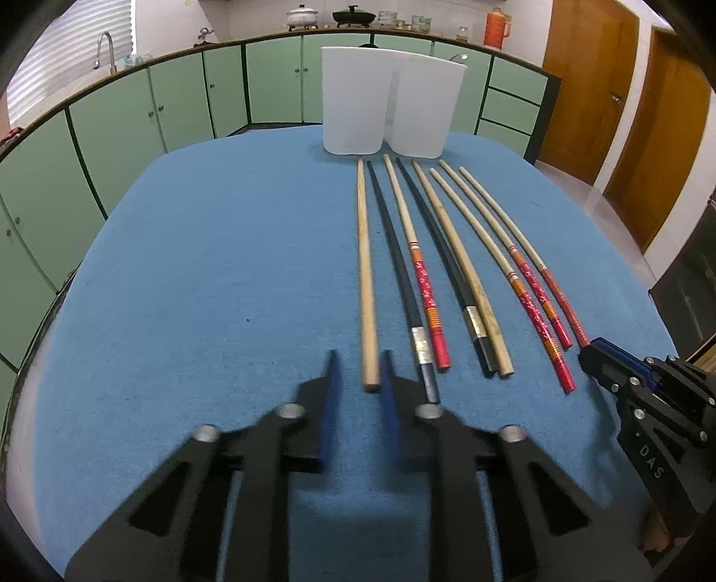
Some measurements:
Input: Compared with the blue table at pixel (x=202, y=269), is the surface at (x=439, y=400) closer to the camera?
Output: yes
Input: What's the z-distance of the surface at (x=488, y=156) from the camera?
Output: approximately 315 mm
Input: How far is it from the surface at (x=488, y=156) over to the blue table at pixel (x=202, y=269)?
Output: approximately 364 mm
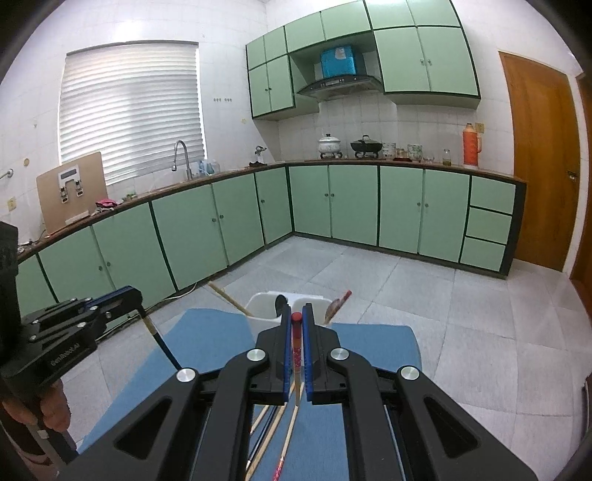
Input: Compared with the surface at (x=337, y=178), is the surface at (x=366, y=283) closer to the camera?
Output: yes
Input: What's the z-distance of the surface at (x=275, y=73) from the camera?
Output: approximately 1825 mm
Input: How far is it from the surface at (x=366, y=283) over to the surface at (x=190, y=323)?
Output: approximately 1226 mm
